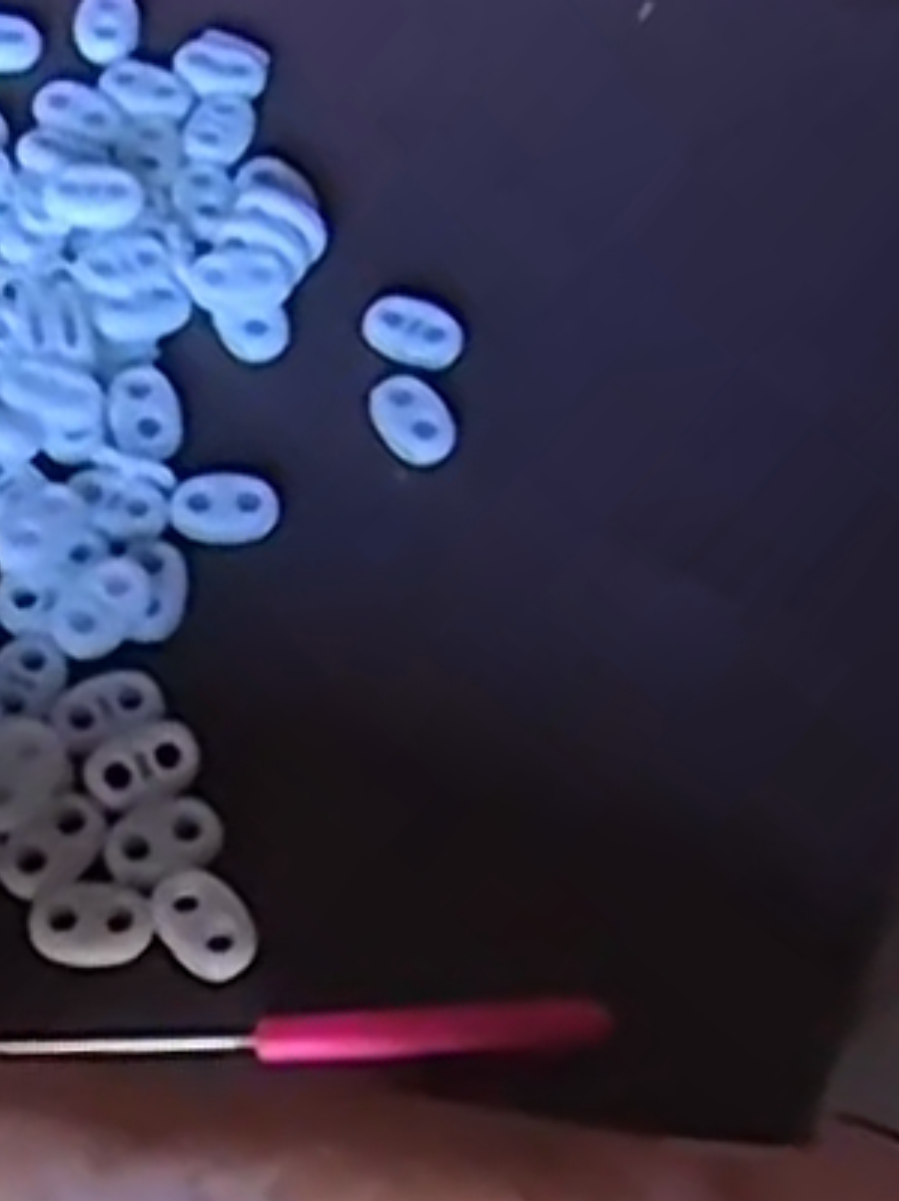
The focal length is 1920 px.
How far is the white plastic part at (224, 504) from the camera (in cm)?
39.9
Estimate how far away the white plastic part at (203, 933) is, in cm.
35.3
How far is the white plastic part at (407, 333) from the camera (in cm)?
42.7
